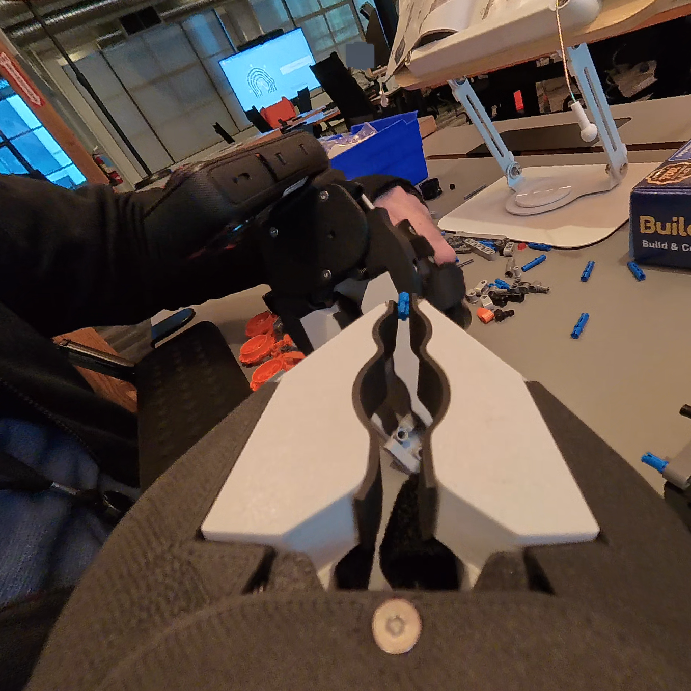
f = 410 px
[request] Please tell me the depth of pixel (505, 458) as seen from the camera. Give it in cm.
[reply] The estimated depth of pixel (505, 458) from the camera is 7.2 centimetres.
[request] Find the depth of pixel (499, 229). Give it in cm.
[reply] Pixel (499, 229) lies at roughly 42.1 centimetres from the camera.
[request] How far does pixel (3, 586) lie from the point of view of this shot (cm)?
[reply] The distance from the camera to pixel (3, 586) is 24.1 centimetres.
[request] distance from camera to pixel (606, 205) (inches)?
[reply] The depth of pixel (606, 205) is 14.1 inches.
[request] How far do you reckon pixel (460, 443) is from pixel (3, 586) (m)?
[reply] Going straight from pixel (460, 443) to pixel (3, 586) covers 0.276 metres.
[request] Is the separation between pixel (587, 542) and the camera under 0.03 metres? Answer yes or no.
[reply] no
